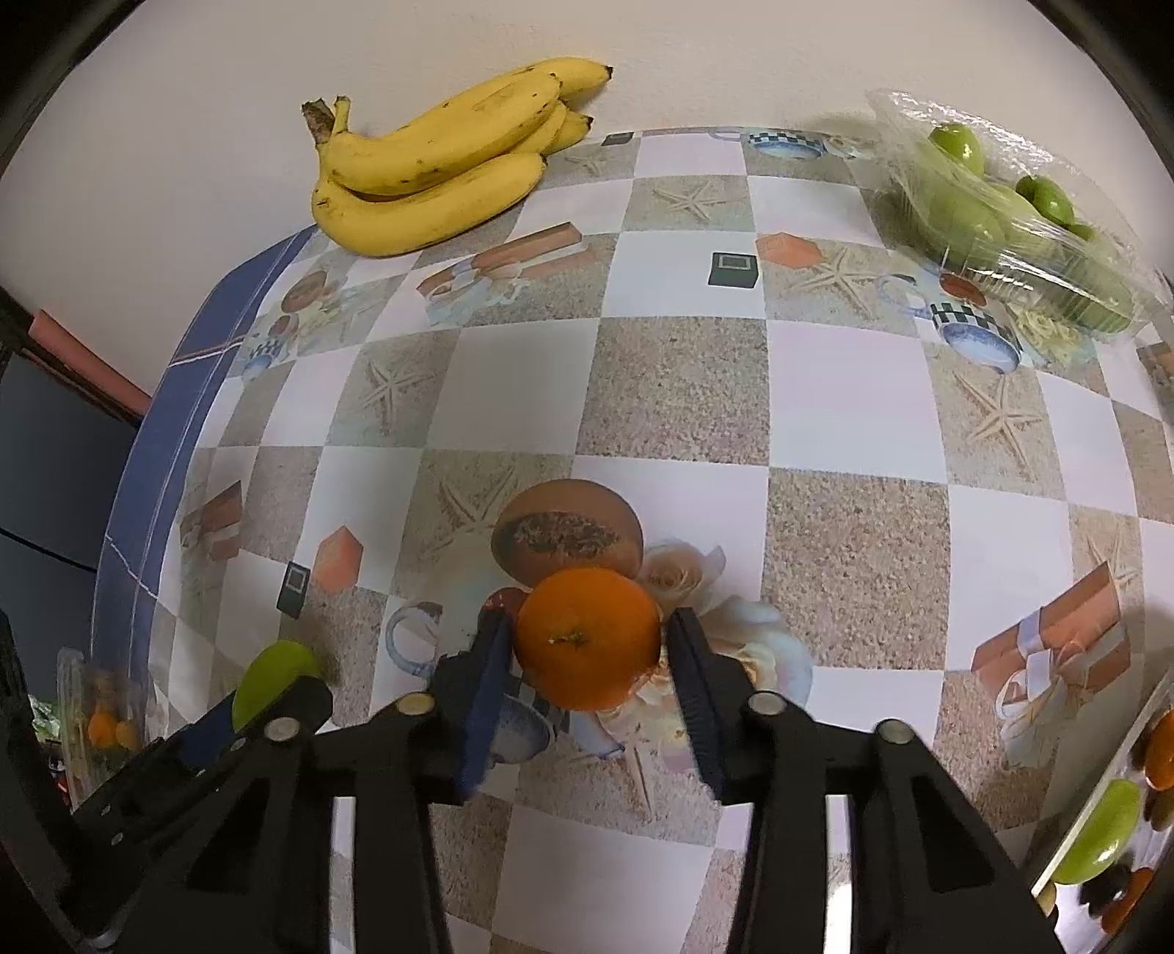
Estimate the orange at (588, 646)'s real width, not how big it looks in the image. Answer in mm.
37
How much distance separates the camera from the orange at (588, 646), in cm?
10.4
